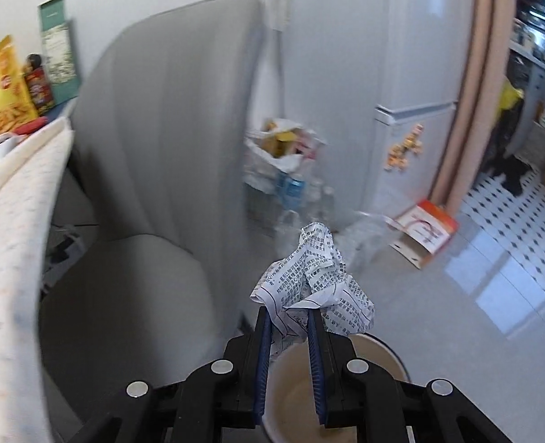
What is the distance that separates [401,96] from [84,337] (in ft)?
3.052

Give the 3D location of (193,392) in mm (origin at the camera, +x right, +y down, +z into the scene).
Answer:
(-21, 44, 61)

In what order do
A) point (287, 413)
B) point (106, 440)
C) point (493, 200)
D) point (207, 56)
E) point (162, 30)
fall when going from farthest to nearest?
point (493, 200)
point (287, 413)
point (162, 30)
point (207, 56)
point (106, 440)

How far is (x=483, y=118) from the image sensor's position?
74.9 cm

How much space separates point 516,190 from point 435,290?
123.9cm

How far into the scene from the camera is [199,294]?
471 millimetres

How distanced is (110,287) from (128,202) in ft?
0.609

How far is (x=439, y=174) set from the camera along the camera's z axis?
1.046 m

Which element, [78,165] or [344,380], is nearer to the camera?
[344,380]

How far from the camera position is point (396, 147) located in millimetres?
771

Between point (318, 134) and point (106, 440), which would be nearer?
point (106, 440)

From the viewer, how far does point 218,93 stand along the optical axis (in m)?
0.257

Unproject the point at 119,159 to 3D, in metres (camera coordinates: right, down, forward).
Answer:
(-0.314, -0.133, 0.500)

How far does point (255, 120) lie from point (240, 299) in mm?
863

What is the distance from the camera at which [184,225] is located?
1.641 feet

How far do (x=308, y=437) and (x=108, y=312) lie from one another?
0.497 m

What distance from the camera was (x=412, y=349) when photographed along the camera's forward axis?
2.501ft

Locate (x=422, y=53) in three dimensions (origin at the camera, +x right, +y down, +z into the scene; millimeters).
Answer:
(405, -479, 587)

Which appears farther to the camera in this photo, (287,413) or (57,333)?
(287,413)

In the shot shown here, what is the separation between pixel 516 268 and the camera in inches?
36.70

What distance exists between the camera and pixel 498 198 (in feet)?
4.250

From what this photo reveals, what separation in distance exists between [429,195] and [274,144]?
74.0cm

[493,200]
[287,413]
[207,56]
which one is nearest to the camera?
[207,56]
